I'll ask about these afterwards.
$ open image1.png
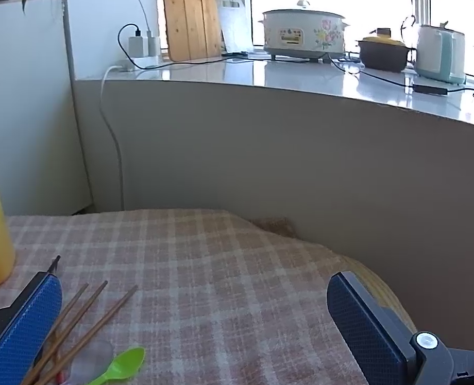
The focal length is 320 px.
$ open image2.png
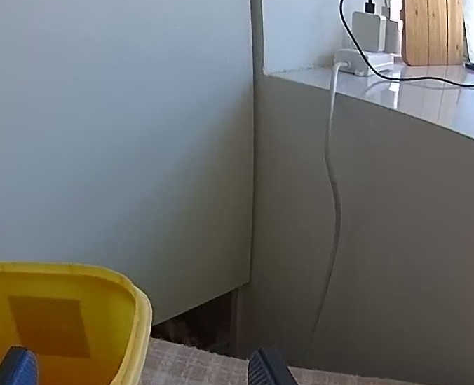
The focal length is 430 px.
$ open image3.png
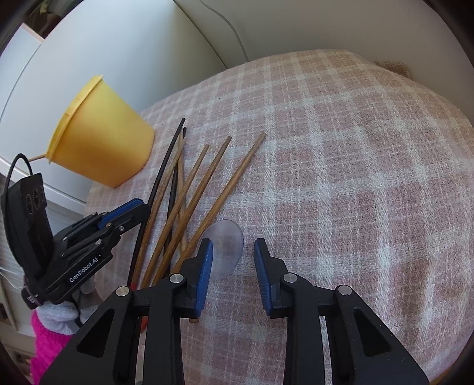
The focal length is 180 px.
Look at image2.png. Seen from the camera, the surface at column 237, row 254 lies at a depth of 24 in.
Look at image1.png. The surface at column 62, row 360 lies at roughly 9 in from the camera.
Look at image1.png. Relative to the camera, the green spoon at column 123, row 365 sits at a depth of 9 in.
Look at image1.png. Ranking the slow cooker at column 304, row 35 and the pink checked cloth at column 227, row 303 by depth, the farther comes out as the slow cooker.
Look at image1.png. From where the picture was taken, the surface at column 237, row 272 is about 14 in away.
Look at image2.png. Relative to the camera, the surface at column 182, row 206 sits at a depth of 21 in.
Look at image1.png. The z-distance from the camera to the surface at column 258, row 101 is 17 in.
